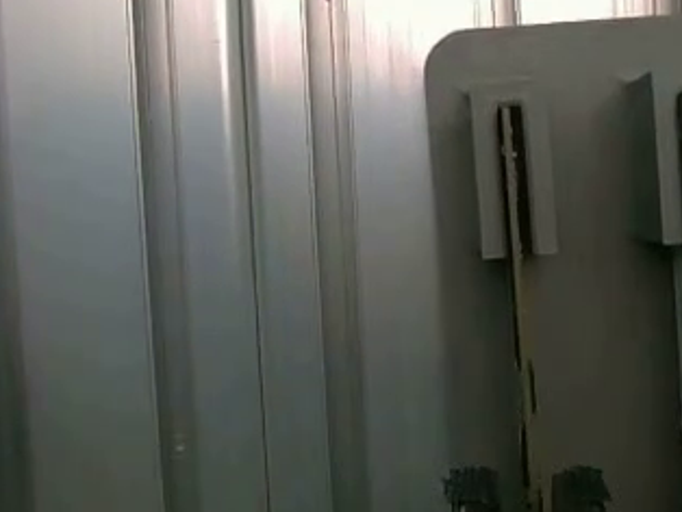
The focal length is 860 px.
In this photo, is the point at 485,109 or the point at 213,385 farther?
the point at 213,385

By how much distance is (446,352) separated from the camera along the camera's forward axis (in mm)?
199

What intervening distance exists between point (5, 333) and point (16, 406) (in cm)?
1.8

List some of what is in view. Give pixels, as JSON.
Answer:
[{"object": "ram", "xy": [520, 270]}]

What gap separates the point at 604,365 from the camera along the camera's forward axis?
7.50 inches

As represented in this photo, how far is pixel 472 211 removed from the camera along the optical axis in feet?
0.63

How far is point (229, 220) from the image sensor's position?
20.8 cm

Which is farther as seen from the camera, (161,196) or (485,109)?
(161,196)

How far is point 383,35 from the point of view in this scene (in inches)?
7.84

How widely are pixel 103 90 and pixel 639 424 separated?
14.7 centimetres

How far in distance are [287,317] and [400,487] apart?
48 mm

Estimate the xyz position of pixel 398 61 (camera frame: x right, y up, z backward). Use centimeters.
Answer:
(1.4, 4.6, -19.9)

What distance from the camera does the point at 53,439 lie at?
215 millimetres

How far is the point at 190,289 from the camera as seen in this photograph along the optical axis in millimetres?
210

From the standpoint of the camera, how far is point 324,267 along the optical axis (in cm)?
20.6

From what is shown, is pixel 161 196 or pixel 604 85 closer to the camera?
pixel 604 85

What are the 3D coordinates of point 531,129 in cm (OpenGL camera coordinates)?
(3.8, 2.5, -16.6)
